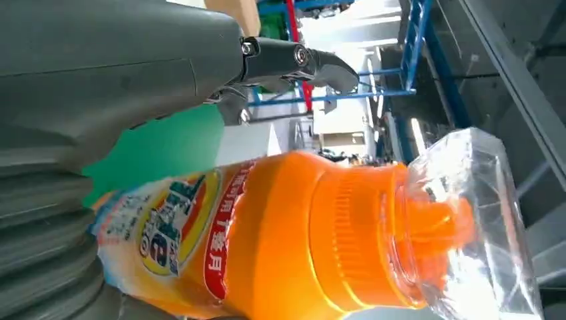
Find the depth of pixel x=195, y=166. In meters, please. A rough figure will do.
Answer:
Pixel x=195, y=166 sits about 0.82 m away.
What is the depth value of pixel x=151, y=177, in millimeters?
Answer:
Roughly 613 mm.
